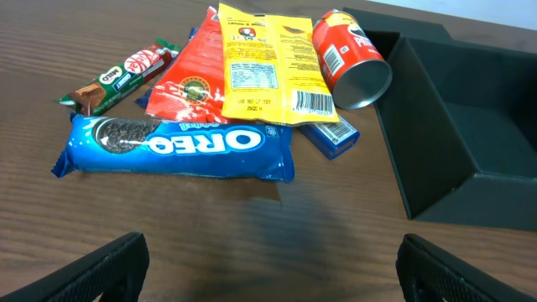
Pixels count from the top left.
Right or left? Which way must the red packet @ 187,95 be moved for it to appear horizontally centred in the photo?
right
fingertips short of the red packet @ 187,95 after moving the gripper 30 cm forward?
no
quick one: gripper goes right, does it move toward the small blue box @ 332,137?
yes
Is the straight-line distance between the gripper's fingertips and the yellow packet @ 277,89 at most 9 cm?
no
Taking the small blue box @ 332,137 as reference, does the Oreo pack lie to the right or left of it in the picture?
left
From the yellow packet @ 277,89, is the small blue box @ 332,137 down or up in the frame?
down
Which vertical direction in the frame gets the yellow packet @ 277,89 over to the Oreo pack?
down
